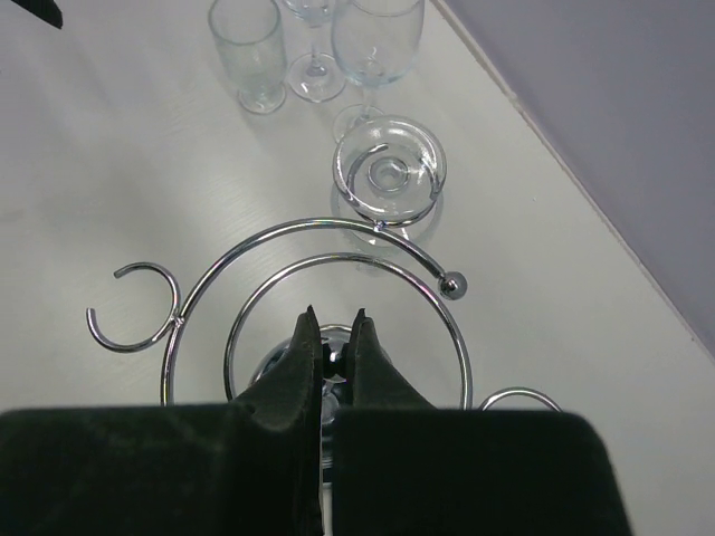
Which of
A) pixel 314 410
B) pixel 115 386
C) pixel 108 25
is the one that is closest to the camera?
pixel 314 410

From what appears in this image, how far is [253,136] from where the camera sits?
501mm

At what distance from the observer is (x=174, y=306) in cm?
43.6

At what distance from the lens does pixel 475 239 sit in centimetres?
48.7

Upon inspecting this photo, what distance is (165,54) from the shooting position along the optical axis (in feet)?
1.713

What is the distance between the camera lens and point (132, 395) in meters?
0.416

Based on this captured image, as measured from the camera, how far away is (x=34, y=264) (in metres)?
0.442

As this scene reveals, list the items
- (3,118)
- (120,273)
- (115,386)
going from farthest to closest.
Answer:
(3,118), (120,273), (115,386)

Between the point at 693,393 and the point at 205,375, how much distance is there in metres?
0.505

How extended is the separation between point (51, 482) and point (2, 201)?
1.849 ft

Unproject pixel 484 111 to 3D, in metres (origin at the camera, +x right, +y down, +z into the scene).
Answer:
(0.151, -0.195, 0.534)

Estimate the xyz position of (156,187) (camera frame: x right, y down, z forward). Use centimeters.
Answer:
(-22.2, -9.1, 47.5)

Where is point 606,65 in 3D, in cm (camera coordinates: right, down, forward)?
(23.8, -19.9, 42.0)

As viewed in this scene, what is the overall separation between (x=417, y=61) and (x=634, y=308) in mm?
387

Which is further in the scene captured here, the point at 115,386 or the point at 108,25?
the point at 108,25

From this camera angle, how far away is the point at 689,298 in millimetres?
468

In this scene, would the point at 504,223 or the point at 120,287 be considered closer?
the point at 120,287

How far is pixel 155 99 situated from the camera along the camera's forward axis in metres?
0.505

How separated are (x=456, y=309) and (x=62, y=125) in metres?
0.482

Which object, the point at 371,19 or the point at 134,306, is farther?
the point at 134,306

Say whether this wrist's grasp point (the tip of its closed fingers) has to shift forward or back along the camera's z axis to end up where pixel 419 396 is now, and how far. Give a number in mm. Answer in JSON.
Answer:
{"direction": "back", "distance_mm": 67}

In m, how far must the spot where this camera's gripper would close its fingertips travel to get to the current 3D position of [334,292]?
0.310

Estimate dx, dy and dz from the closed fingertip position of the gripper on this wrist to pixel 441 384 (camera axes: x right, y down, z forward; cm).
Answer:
(8.8, 9.5, 29.2)

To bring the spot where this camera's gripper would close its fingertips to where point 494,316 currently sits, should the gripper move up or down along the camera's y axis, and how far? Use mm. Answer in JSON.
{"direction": "down", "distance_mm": 29}

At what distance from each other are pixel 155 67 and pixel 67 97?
0.341 ft

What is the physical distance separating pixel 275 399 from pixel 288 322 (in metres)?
0.370

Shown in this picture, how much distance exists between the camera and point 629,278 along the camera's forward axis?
0.489 metres
